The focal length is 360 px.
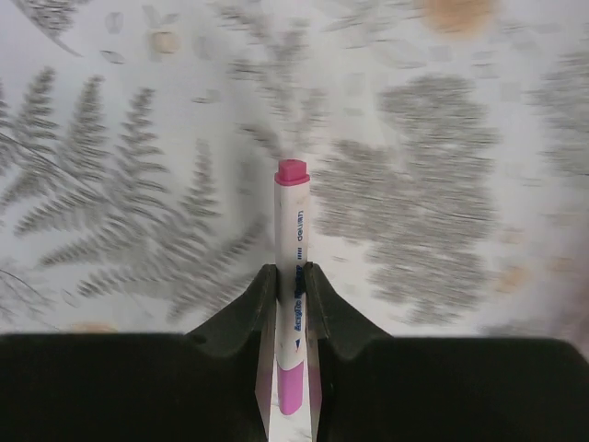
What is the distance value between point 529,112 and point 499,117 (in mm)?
14

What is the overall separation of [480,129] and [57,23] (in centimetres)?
17.8

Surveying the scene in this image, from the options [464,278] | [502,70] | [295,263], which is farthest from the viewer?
[464,278]

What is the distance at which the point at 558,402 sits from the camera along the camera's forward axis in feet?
0.10

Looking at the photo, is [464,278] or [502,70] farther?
[464,278]

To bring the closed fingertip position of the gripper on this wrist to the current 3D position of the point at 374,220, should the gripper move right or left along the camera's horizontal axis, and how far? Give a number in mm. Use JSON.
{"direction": "right", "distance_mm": 40}

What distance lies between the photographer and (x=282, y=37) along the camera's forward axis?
0.14 metres

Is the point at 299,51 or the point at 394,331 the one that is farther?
the point at 394,331

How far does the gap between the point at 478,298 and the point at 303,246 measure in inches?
4.90

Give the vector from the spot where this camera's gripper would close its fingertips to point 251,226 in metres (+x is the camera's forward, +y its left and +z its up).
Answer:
(0.021, 0.019, 0.019)

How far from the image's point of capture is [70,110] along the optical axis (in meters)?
0.14

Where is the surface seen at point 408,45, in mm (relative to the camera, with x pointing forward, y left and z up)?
(146, -46, 73)

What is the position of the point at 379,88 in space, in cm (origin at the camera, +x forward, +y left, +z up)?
(15.2, -3.6, 5.7)

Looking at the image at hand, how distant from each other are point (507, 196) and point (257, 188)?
12.2cm

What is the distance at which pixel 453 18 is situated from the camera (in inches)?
5.66

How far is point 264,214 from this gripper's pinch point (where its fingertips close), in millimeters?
33

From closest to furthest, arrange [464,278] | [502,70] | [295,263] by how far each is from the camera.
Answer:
[295,263] → [502,70] → [464,278]

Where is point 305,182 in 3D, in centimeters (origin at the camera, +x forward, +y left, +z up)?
(12.0, -0.3, 1.4)

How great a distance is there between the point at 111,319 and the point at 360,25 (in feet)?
0.59

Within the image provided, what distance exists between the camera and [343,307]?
0.10 m

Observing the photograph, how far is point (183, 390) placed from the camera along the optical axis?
0.121 feet

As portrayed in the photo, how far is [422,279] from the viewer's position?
19.0 centimetres

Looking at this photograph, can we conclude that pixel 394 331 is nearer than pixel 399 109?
No

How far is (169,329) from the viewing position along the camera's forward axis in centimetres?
18.9

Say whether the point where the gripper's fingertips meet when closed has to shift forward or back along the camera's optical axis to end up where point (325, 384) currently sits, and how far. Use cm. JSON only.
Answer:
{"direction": "back", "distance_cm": 9.6}

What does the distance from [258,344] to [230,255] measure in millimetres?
107

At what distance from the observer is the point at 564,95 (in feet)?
0.52
